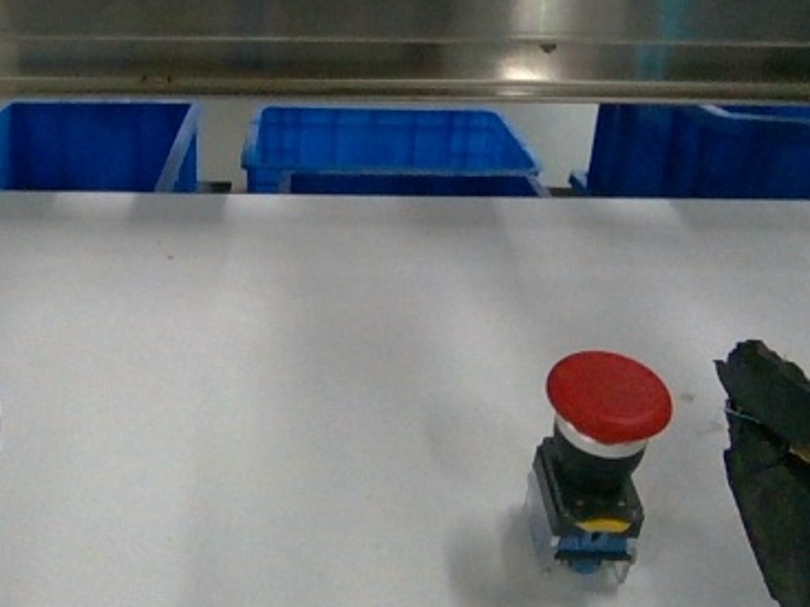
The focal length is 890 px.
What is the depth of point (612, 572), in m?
0.31
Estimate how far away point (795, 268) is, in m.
0.47
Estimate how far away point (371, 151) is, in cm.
154.4
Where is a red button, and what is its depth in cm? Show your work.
Pixel: (605, 393)
Edge pixels: (550, 397), (669, 397)
Size in the image = 669 - 550 = 119 px
True size: about 3.7 cm
Distance from the camera = focal length * true size / size in the image = 890 * 3.7 / 119 = 27.7 cm
